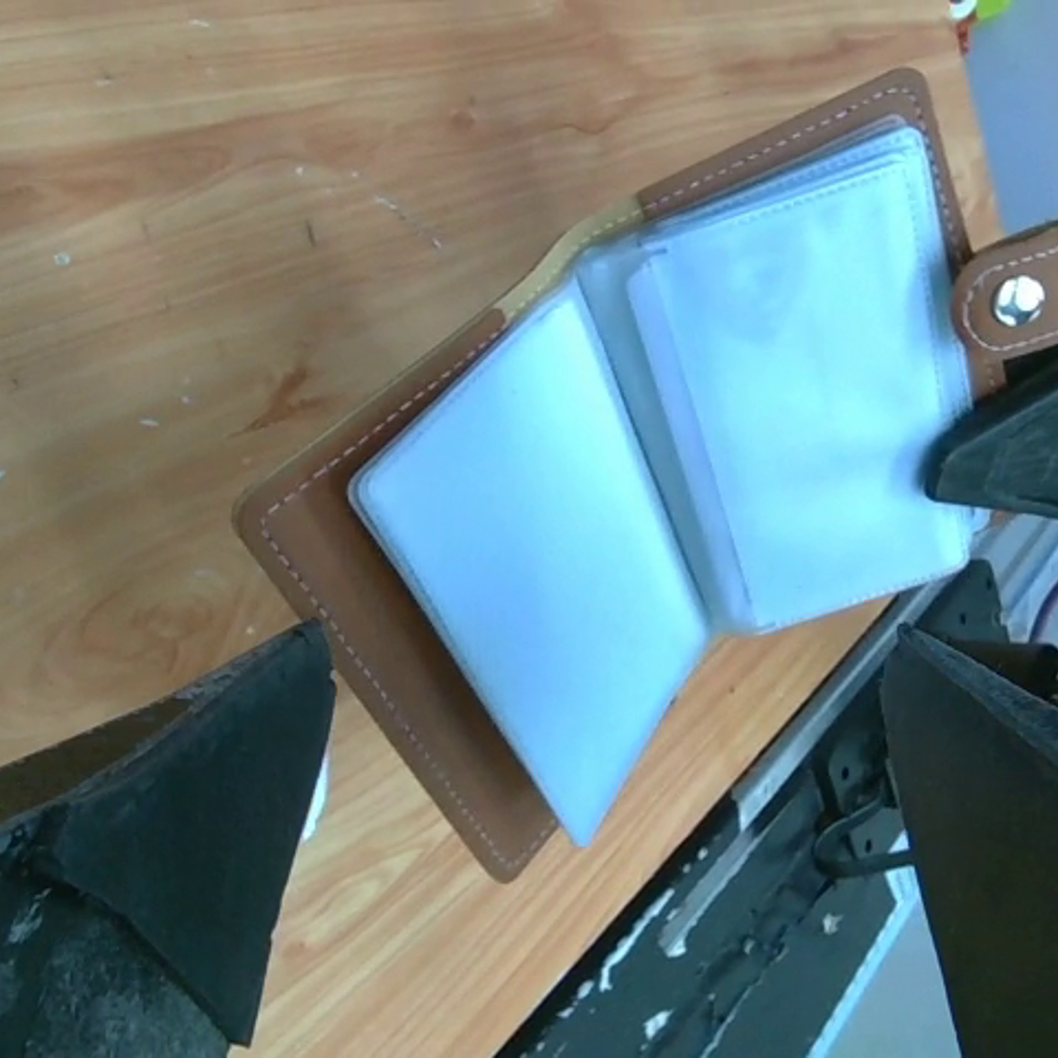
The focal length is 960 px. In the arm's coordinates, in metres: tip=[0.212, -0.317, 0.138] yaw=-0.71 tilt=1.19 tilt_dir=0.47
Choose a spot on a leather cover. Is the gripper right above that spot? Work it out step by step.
Leather cover: at (322, 560)
Spot straight below the gripper: (514, 650)
Gap right in the picture ≈ -0.035 m
Gap up in the picture ≈ 0.013 m
Picture right, in the arm's axes = (cos(yaw), sin(yaw)) = (cos(-0.71), sin(-0.71)) = (0.758, -0.652)
Picture up, in the arm's axes = (-sin(yaw), cos(yaw)) = (0.652, 0.758)
Move = gap right × picture right + gap up × picture up = -0.035 × (0.758, -0.652) + 0.013 × (0.652, 0.758) = (-0.018, 0.033) m
Goal = tip + move = (0.212, -0.317) + (-0.018, 0.033) = (0.194, -0.284) m
Distance to move = √((-0.018)² + 0.033²) = 0.038 m
Lined up (within 0.02 m)? 0.038 ≥ 0.02, so no
